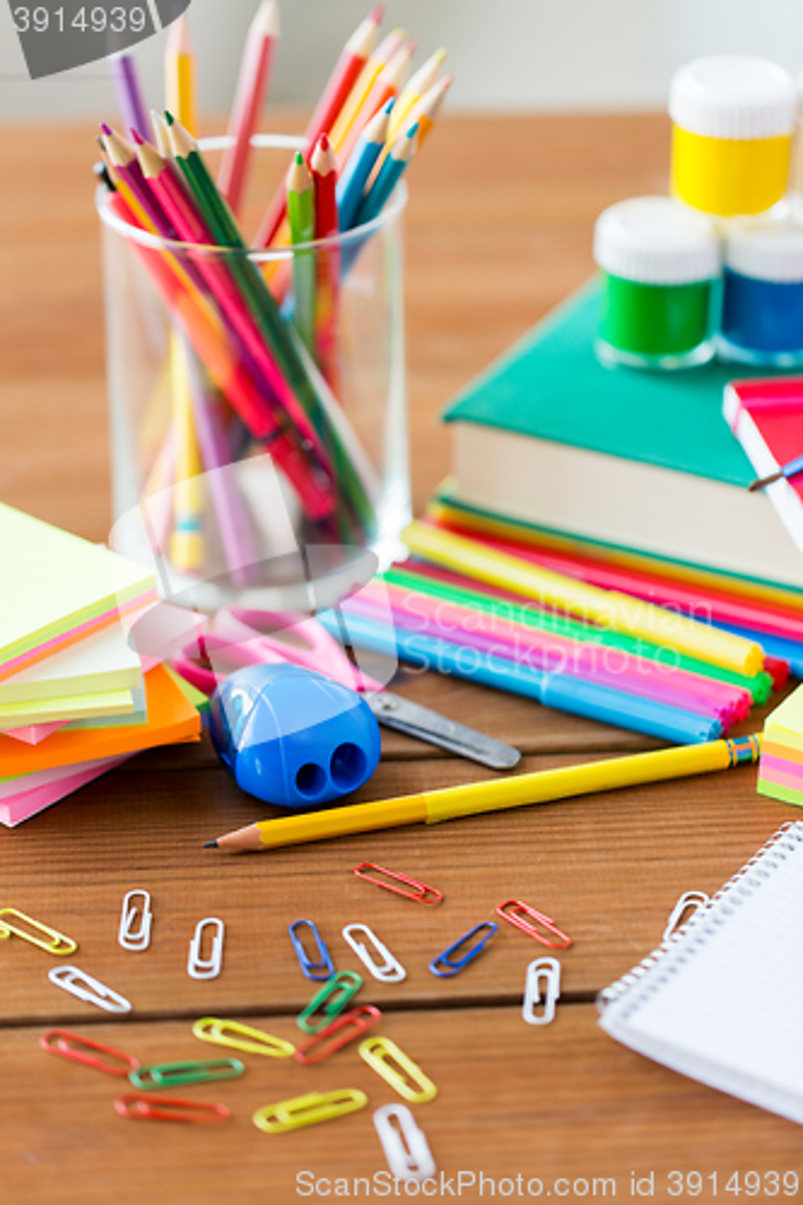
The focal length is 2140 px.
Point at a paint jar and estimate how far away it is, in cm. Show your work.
Position in the image: (657, 283)
Edges: (652, 198), (661, 367)
Apparent span = √((661 − 652)² + (367 − 198)²) = 169 px
Physical span ≈ 6.5 cm
Distance from the camera = focal length × physical span ÷ apparent span = 2140 × 6.5 ÷ 169 = 82.3 cm
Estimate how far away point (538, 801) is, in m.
0.71
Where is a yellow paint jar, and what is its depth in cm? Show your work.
Position in the image: (731, 133)
Edges: (727, 215), (736, 56)
Apparent span = √((736 − 727)² + (215 − 56)²) = 159 px
Physical span ≈ 6.1 cm
Distance from the camera = focal length × physical span ÷ apparent span = 2140 × 6.1 ÷ 159 = 82.1 cm
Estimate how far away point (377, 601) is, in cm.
78.4
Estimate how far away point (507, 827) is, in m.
0.70
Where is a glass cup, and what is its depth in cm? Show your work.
Position in the image: (256, 406)
Edges: (223, 140), (271, 608)
Apparent span = √((271 − 223)² + (608 − 140)²) = 470 px
Physical span ≈ 17.2 cm
Distance from the camera = focal length × physical span ÷ apparent span = 2140 × 17.2 ÷ 470 = 78.3 cm
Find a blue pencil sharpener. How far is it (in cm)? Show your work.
Position in the image: (292, 736)
Edges: (210, 707), (377, 762)
Apparent span = √((377 − 210)² + (762 − 707)²) = 176 px
Physical span ≈ 5.7 cm
Distance from the camera = focal length × physical span ÷ apparent span = 2140 × 5.7 ÷ 176 = 69.3 cm
